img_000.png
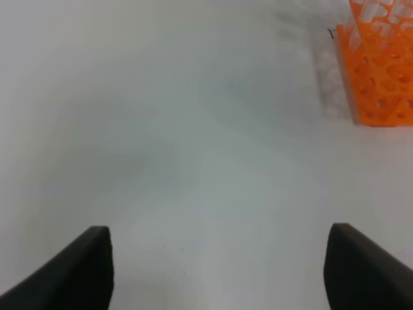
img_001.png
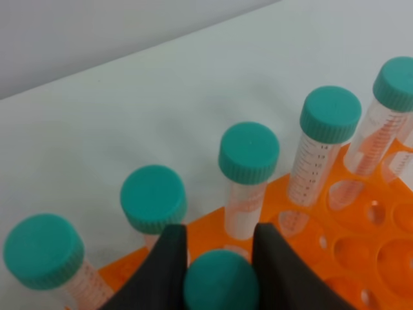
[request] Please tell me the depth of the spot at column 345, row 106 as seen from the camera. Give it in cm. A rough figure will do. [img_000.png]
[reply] 29 centimeters.
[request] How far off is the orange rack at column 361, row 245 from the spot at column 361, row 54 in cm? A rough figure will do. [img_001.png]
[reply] 24 centimeters.
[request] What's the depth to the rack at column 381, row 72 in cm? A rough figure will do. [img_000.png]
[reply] 25 centimeters.
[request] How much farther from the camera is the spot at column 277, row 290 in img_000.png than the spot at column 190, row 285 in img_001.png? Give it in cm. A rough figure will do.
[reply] 12 centimeters.
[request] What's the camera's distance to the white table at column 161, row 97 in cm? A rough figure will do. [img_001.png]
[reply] 33 centimeters.
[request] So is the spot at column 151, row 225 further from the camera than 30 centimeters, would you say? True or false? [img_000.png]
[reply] False.
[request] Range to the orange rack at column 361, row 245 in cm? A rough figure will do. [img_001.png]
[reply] 18 centimeters.
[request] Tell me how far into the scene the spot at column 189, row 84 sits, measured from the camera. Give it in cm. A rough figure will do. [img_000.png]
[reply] 31 centimeters.
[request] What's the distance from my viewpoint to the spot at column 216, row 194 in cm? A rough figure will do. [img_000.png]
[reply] 26 centimeters.
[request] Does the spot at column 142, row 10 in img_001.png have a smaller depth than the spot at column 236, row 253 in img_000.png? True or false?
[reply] False.
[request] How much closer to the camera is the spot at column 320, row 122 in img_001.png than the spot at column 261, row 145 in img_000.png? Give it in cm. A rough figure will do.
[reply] 14 centimeters.
